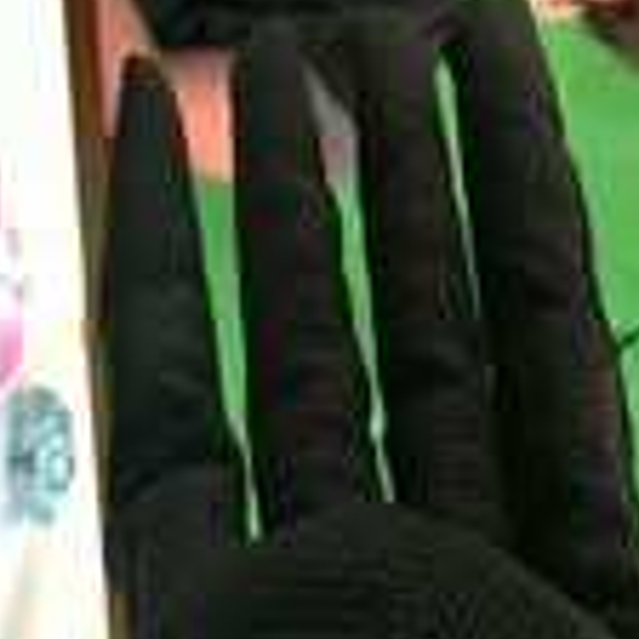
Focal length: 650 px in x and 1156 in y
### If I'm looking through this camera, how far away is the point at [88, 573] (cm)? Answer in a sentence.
It's about 45.0 centimeters away.

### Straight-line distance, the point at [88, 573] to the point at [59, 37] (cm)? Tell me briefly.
About 19.7 centimeters apart.

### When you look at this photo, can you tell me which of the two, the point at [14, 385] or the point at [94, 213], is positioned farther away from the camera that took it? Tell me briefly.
The point at [94, 213], by depth.

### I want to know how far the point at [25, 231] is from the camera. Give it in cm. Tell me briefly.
Somewhere near 38.4 centimeters.

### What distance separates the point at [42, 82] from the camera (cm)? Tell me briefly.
Depth: 40.7 centimeters.

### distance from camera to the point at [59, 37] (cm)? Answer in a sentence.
Its depth is about 42.7 centimeters.

